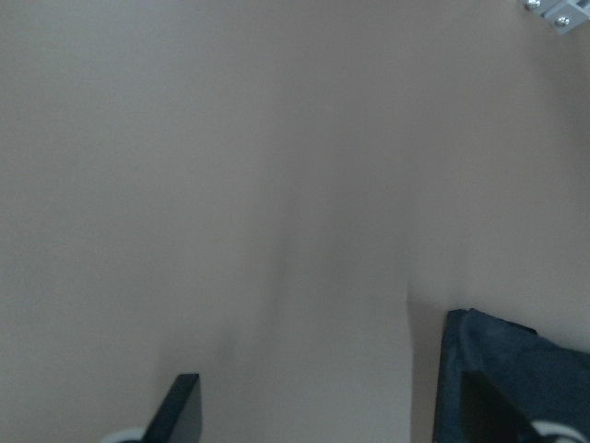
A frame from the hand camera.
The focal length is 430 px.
- Between the spot at 397,243 and the spot at 195,274, which is at greater depth? Reply in plain English.
- My answer is the spot at 397,243.
- Now determine: the spot at 501,325 or the spot at 17,144, which is farther from the camera? Reply in plain English.
- The spot at 501,325, it's more distant.
- Camera-to-spot at 34,75 range (meters)? Reply in plain English.
- The depth is 0.199 meters.
